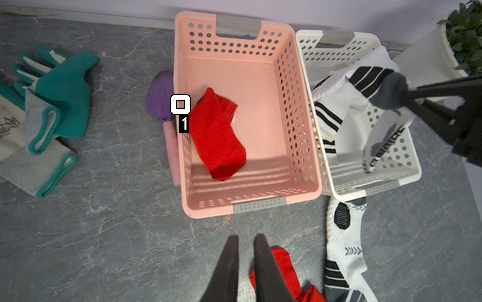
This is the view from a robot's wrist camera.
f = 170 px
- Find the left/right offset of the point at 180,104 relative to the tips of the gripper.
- left by 9.2 centimetres
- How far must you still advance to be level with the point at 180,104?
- 18.7 centimetres
